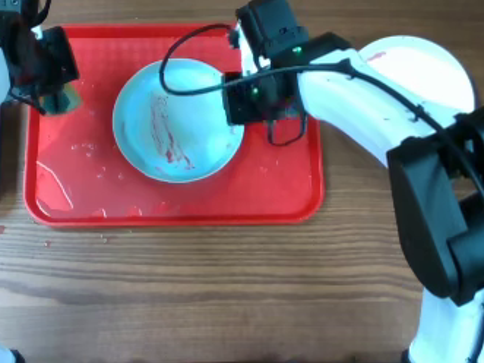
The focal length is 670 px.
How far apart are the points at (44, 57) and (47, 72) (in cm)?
2.3
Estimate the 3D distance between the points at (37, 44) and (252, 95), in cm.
26.8
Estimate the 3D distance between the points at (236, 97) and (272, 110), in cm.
5.5
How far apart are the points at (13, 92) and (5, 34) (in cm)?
19.6
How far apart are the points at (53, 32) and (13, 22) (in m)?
0.167
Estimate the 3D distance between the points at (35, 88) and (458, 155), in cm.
45.9
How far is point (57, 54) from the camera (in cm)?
76.9
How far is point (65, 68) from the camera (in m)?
0.768
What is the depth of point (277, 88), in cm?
68.7
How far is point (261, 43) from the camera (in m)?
0.759
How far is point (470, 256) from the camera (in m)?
0.495
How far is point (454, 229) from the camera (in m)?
0.492
